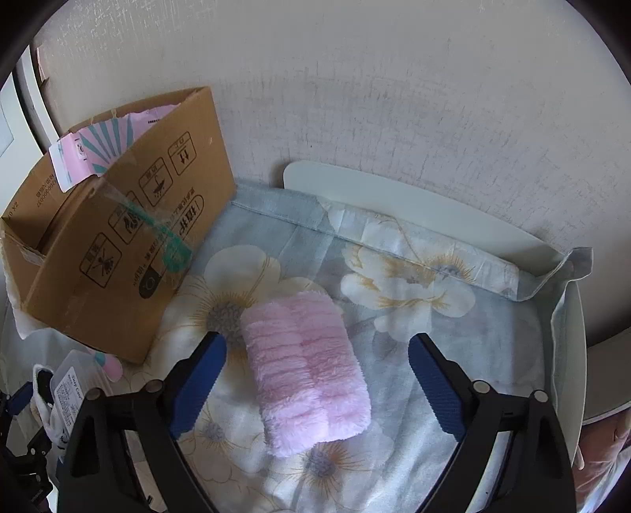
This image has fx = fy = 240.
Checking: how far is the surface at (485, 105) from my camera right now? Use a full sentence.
From where the picture was taken, the surface at (485, 105) is about 9.0 cm away.

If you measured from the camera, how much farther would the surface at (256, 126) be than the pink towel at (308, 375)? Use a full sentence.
The distance from the camera to the surface at (256, 126) minus the distance to the pink towel at (308, 375) comes out to 5.9 cm.

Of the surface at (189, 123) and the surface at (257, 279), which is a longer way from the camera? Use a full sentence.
Of the surface at (189, 123) and the surface at (257, 279), the more distant from the viewpoint is the surface at (257, 279).

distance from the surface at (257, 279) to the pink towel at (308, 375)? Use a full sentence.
In the real scene, the surface at (257, 279) and the pink towel at (308, 375) are separated by 8.0 cm, point to point.

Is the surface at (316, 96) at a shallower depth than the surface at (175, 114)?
no

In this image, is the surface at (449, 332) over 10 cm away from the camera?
yes

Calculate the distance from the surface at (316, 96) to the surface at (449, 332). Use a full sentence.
As the crow flies, the surface at (316, 96) to the surface at (449, 332) is 17.4 cm.

